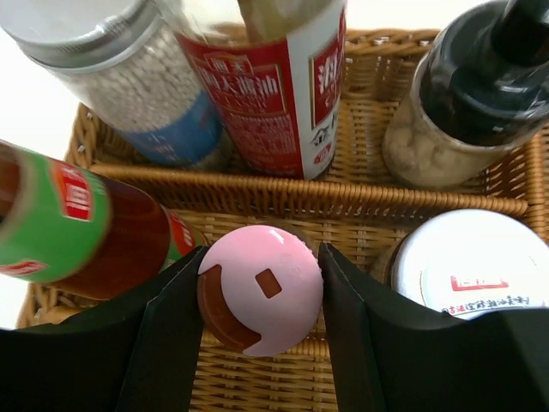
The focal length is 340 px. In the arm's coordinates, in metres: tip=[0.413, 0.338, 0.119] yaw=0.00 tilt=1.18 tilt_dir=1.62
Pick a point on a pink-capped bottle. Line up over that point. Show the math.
Pink-capped bottle: at (257, 297)
Going straight down, the gripper lands at: (264, 252)
Offset right in the picture ~ 0.002 m
Offset up in the picture ~ -0.020 m
Picture right, in the arm's axes = (cos(yaw), sin(yaw)) = (cos(0.00), sin(0.00)) = (1.000, 0.000)
Picture up, in the arm's axes = (-sin(yaw), cos(yaw)) = (0.000, 1.000)
Move = offset right * picture right + offset up * picture up = 0.002 * (1.000, 0.000) + (-0.020) * (0.000, 1.000) = (0.002, -0.020) m
Goal = tip + move = (0.413, 0.338) + (0.002, -0.020) = (0.415, 0.318) m
Distance to move = sqrt(0.002**2 + (-0.020)**2) = 0.02010 m
Lined up already (within 0.02 m)? 0.02010 >= 0.02, so no
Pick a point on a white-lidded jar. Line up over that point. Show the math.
White-lidded jar: at (476, 262)
Going straight down, the gripper lands at: (264, 252)
Offset right in the picture ~ 0.084 m
Offset up in the picture ~ -0.008 m
Picture right, in the arm's axes = (cos(yaw), sin(yaw)) = (cos(0.00), sin(0.00)) = (1.000, 0.000)
Picture up, in the arm's axes = (-sin(yaw), cos(yaw)) = (0.000, 1.000)
Move = offset right * picture right + offset up * picture up = 0.084 * (1.000, 0.000) + (-0.008) * (0.000, 1.000) = (0.084, -0.008) m
Goal = tip + move = (0.413, 0.338) + (0.084, -0.008) = (0.497, 0.330) m
Distance to move = sqrt(0.084**2 + (-0.008)**2) = 0.084 m
Lined up already (within 0.02 m)? 0.084 >= 0.02, so no
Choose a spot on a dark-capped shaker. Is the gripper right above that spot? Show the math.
Dark-capped shaker: at (463, 94)
Going straight down, the gripper lands at: (264, 252)
Offset right in the picture ~ 0.084 m
Offset up in the picture ~ 0.057 m
Picture right, in the arm's axes = (cos(yaw), sin(yaw)) = (cos(0.00), sin(0.00)) = (1.000, 0.000)
Picture up, in the arm's axes = (-sin(yaw), cos(yaw)) = (0.000, 1.000)
Move = offset right * picture right + offset up * picture up = 0.084 * (1.000, 0.000) + 0.057 * (0.000, 1.000) = (0.084, 0.057) m
Goal = tip + move = (0.413, 0.338) + (0.084, 0.057) = (0.497, 0.395) m
Distance to move = sqrt(0.084**2 + 0.057**2) = 0.102 m
Lined up (within 0.02 m)? 0.102 >= 0.02, so no
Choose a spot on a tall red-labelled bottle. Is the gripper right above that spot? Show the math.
Tall red-labelled bottle: at (274, 86)
Going straight down, the gripper lands at: (264, 252)
Offset right in the picture ~ 0.011 m
Offset up in the picture ~ 0.049 m
Picture right, in the arm's axes = (cos(yaw), sin(yaw)) = (cos(0.00), sin(0.00)) = (1.000, 0.000)
Picture up, in the arm's axes = (-sin(yaw), cos(yaw)) = (0.000, 1.000)
Move = offset right * picture right + offset up * picture up = 0.011 * (1.000, 0.000) + 0.049 * (0.000, 1.000) = (0.011, 0.049) m
Goal = tip + move = (0.413, 0.338) + (0.011, 0.049) = (0.424, 0.387) m
Distance to move = sqrt(0.011**2 + 0.049**2) = 0.050 m
Lined up (within 0.02 m)? 0.050 >= 0.02, so no
